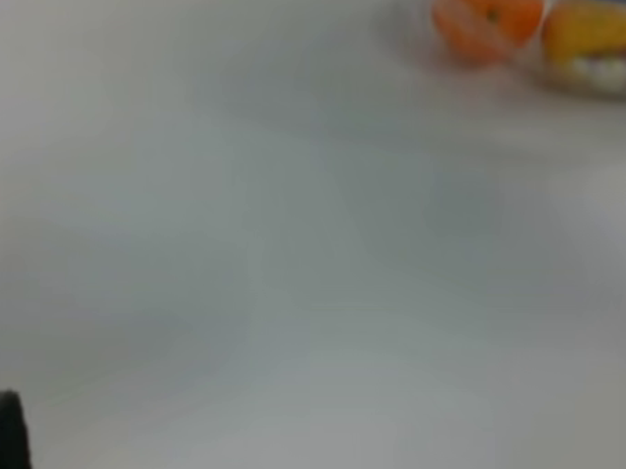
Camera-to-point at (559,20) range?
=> Looks like 50.3 cm.
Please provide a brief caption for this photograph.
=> Blurred colourful objects beyond an empty pale surface
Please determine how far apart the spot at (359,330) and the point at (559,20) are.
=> I get 24.0 cm.
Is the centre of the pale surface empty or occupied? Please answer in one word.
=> Empty
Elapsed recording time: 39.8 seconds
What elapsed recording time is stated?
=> The stated elapsed recording time is 39.8 seconds.
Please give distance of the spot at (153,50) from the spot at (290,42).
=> It comes to 8.8 cm.
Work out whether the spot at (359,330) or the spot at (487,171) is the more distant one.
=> The spot at (487,171) is farther.
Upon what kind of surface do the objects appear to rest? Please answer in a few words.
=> A plain, pale grey surface
